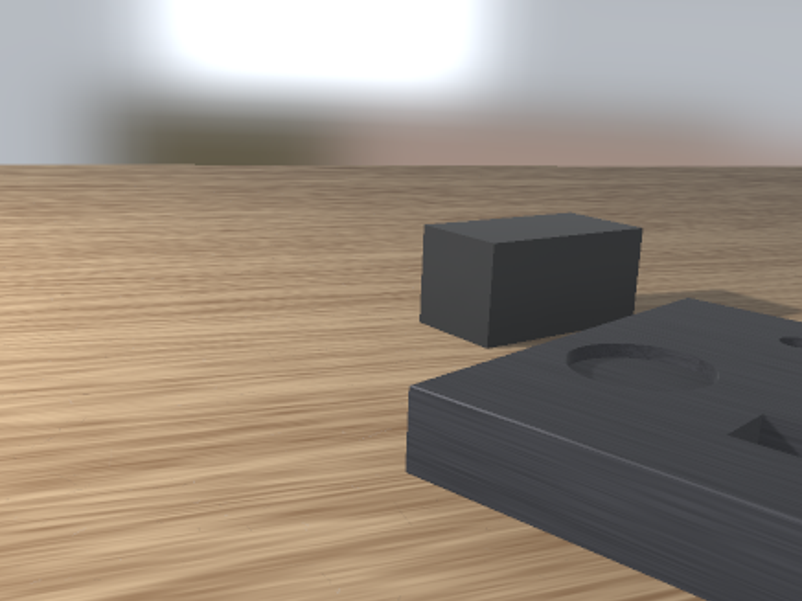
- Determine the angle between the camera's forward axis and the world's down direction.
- 76 degrees
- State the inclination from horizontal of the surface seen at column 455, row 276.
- 90 degrees
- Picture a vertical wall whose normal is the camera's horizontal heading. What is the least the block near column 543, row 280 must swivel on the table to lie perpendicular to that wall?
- 53 degrees
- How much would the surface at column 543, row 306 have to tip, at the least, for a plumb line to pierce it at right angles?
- 90 degrees
